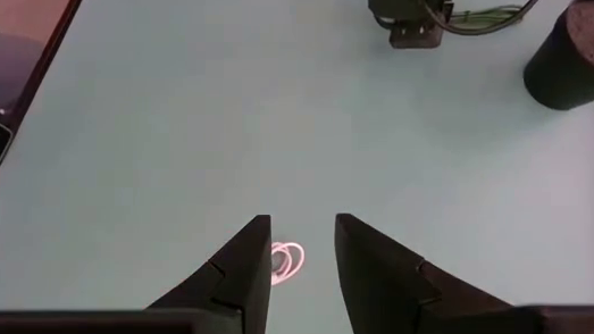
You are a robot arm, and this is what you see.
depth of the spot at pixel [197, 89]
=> 0.450 meters
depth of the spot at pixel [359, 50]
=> 0.481 meters
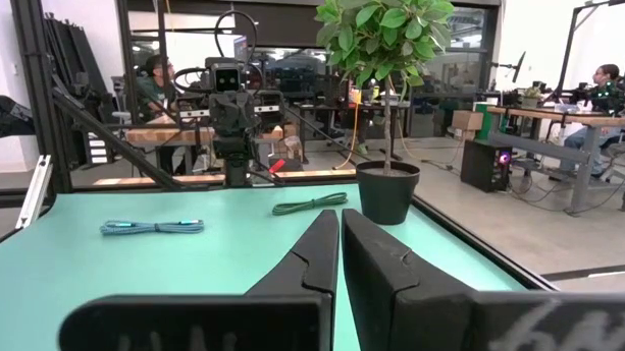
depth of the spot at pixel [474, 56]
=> 5.049 meters
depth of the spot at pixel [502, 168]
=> 3.165 meters
